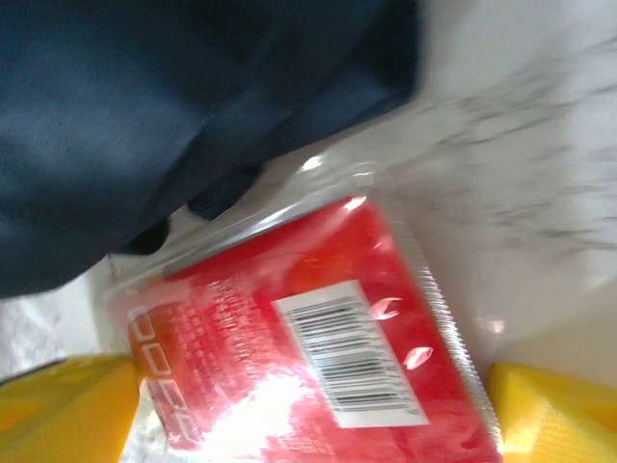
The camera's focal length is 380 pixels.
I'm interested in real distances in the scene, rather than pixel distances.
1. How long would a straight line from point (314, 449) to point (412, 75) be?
11.0 cm
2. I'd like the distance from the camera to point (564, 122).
7.2 cm
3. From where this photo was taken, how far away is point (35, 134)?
6.6 cm
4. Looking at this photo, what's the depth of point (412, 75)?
8.2 cm
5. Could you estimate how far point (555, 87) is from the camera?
7.2 cm
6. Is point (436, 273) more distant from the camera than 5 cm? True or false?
true
